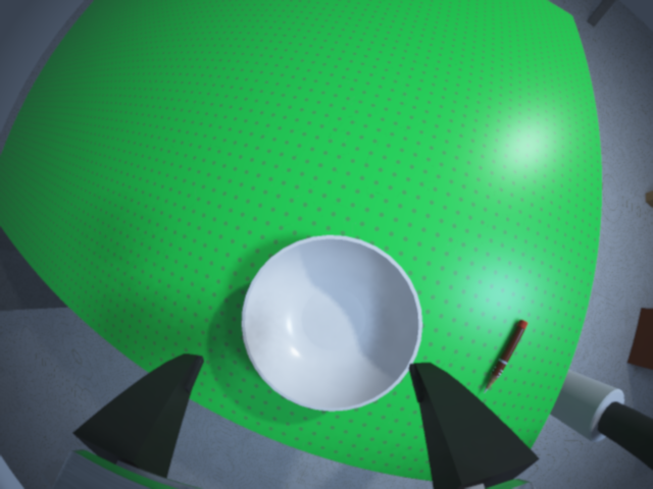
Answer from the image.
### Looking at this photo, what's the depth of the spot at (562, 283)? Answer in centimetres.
~25.9 cm

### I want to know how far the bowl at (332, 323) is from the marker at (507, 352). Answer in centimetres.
~20.0 cm

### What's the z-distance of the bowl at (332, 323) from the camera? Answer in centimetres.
~27.6 cm

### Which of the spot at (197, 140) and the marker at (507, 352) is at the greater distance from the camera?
the spot at (197, 140)

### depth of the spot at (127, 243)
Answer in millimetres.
~312 mm

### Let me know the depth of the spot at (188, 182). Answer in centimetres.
~31.3 cm

